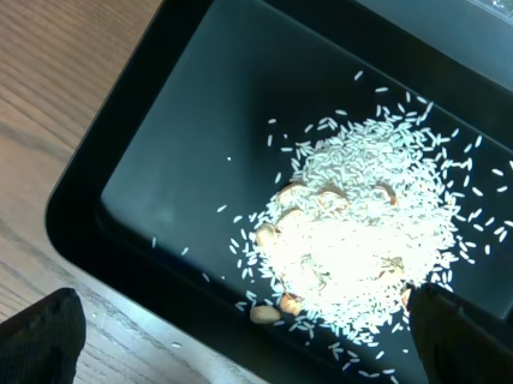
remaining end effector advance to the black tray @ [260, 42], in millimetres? 169 mm forward.
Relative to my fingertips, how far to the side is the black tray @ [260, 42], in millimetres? Should be 10 mm right.
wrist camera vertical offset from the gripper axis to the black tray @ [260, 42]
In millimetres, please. Just 38 mm up.
